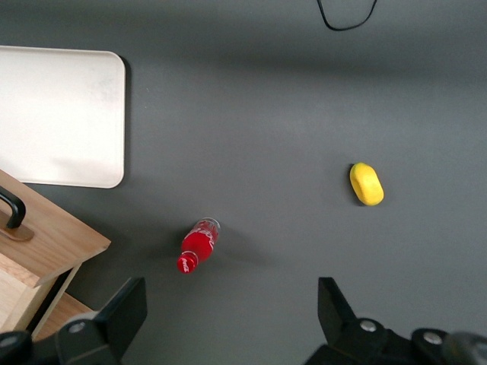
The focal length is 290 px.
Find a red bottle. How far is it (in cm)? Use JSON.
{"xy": [196, 247], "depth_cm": 46.4}
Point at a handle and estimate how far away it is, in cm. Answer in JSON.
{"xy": [17, 205], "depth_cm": 33.1}
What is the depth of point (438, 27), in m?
0.551
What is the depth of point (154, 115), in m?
0.586
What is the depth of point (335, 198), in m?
0.595
